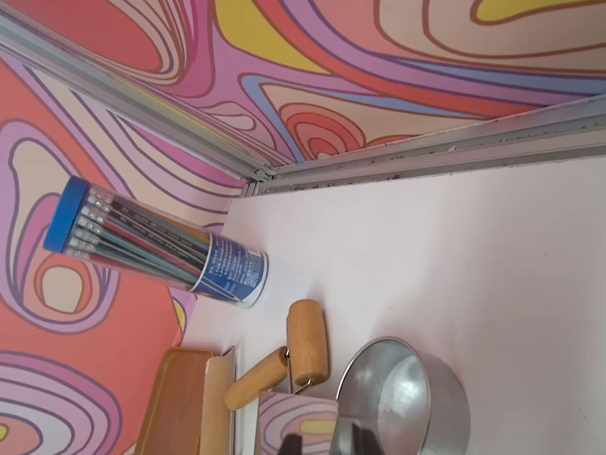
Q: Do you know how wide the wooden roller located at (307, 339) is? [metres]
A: 0.034
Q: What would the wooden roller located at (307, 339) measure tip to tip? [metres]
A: 0.066
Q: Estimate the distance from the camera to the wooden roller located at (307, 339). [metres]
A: 0.290
